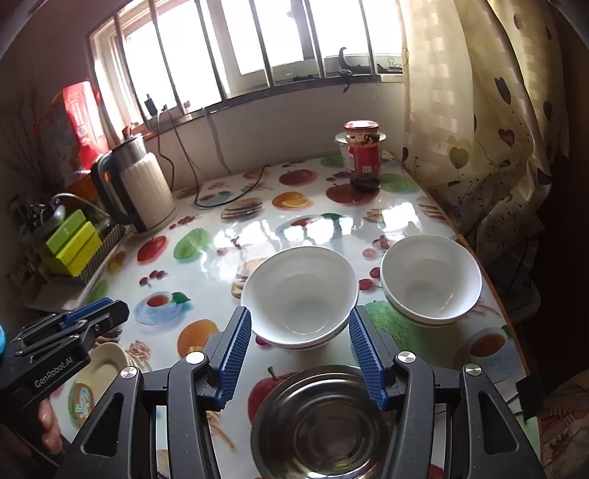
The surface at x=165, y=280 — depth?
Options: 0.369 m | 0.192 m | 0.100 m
0.369 m
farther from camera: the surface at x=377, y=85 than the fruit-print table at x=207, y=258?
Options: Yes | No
Yes
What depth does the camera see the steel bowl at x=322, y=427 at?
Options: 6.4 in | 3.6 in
6.4 in
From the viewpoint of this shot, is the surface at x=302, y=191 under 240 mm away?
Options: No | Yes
No
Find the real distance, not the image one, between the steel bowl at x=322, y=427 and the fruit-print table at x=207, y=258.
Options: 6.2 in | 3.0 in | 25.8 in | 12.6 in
12.6 in
